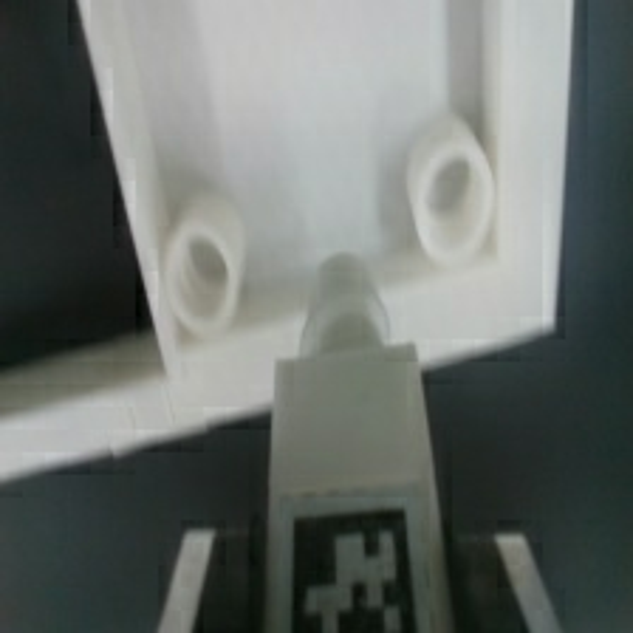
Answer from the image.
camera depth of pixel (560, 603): 308 mm
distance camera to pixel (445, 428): 263 mm
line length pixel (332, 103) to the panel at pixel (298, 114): 16 mm
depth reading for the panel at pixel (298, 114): 206 mm
